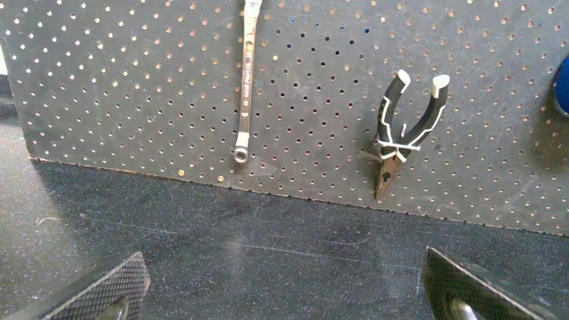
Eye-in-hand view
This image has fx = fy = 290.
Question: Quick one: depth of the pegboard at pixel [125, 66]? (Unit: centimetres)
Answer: 32.3 centimetres

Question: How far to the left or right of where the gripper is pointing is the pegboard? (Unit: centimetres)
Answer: Left 18.9 centimetres

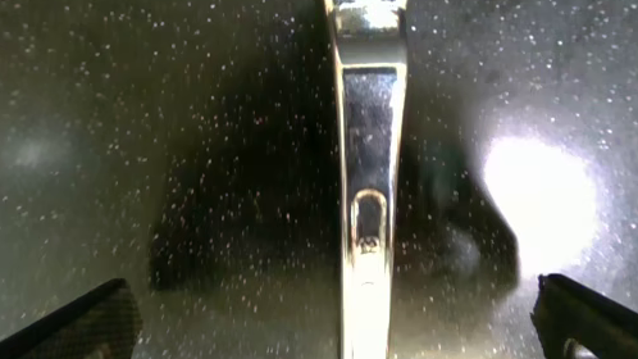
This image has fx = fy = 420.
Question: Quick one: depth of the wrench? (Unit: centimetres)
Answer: 8.7 centimetres

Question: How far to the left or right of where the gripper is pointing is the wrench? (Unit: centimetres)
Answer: Right 0.7 centimetres

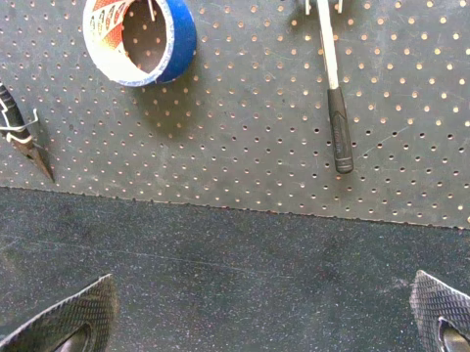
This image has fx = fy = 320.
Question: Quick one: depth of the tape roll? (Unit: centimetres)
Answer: 31.3 centimetres

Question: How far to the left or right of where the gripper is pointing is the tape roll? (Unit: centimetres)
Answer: Left 15.6 centimetres

